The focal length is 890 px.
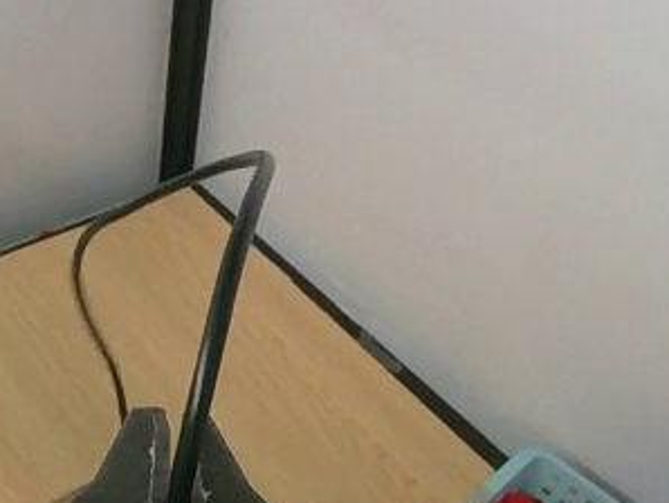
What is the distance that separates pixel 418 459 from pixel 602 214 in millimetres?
251

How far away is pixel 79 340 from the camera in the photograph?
77.8cm

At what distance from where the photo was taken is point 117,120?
0.925 metres

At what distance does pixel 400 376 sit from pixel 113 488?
0.749 meters

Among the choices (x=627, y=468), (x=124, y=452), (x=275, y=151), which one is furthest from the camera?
(x=275, y=151)

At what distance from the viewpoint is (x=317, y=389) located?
31.03 inches

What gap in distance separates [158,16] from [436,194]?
0.344m

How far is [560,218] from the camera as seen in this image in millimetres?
678

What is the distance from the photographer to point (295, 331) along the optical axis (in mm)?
841

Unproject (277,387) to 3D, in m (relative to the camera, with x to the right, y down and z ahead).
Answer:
(-0.052, 0.121, 0.781)

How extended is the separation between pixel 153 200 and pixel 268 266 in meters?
0.153

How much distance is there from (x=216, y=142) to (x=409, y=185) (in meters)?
0.275

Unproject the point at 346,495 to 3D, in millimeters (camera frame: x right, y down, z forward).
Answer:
(10, 197, 709)

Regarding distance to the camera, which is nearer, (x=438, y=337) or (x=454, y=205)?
(x=454, y=205)

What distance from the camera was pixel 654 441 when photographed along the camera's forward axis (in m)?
0.682

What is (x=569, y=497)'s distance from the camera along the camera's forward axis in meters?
0.670

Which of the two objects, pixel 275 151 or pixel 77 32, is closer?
pixel 77 32

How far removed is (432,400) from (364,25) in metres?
0.336

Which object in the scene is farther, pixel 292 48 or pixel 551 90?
pixel 292 48

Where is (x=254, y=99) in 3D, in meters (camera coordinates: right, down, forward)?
(-0.082, -0.151, 0.895)

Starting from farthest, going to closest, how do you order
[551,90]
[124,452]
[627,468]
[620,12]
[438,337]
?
[438,337] → [627,468] → [551,90] → [620,12] → [124,452]

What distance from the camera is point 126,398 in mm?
738

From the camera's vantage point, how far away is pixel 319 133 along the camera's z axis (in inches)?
33.08
